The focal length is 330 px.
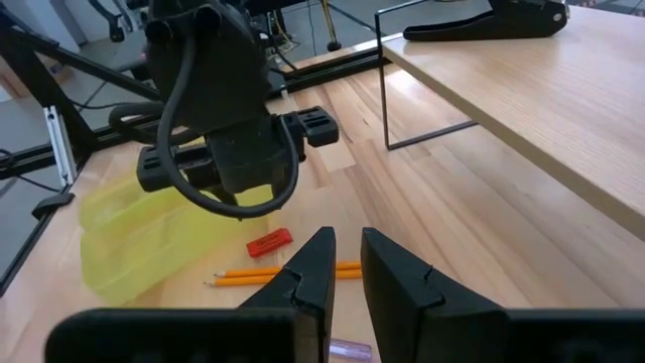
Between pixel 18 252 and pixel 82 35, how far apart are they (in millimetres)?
5113

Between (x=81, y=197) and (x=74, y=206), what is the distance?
0.86 inches

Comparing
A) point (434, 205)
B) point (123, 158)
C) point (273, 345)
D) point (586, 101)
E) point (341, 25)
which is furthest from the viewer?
point (341, 25)

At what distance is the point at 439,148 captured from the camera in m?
0.437

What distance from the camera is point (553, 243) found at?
0.966 ft

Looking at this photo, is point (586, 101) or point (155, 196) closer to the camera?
point (586, 101)

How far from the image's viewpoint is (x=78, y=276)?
38.7 centimetres

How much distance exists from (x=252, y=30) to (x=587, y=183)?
0.627 feet

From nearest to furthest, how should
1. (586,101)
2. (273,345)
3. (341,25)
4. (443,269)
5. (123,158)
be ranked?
(273,345) → (586,101) → (443,269) → (123,158) → (341,25)

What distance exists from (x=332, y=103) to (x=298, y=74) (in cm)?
14.5

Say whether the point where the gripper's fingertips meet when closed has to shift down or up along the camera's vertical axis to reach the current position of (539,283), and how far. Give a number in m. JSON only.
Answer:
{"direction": "down", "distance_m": 0.065}

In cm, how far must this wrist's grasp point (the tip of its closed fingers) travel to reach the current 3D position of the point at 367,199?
28.5

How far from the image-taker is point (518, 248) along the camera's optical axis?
0.298 m

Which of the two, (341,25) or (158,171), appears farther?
(341,25)

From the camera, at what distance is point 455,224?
1.097 ft

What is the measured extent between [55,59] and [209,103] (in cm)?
57.4

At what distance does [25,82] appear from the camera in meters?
0.550

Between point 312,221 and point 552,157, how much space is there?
0.832ft

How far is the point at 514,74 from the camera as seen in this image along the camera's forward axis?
247 mm

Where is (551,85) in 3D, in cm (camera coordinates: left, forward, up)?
(-16.0, 22.3, 6.7)

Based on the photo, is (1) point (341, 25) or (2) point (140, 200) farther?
(1) point (341, 25)

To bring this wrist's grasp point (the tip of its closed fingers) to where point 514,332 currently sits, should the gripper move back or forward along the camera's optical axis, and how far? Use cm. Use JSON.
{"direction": "back", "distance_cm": 7.3}

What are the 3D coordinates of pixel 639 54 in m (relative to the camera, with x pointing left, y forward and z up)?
(-0.225, 0.228, 0.090)

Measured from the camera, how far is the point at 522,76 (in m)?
0.241

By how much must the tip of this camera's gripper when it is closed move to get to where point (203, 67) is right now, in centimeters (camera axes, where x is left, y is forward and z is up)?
(7.3, 6.5, 8.0)

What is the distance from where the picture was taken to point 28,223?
501 mm

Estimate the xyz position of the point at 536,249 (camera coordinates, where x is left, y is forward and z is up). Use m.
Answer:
(-0.196, 0.293, -0.060)
